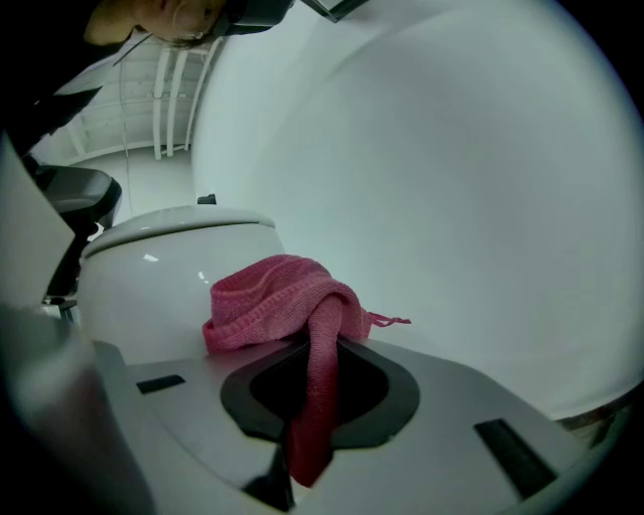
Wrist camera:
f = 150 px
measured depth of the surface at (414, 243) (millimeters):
179
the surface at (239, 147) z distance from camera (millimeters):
436
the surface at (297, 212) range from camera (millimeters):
318
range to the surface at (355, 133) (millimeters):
186
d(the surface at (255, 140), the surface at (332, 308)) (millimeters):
515
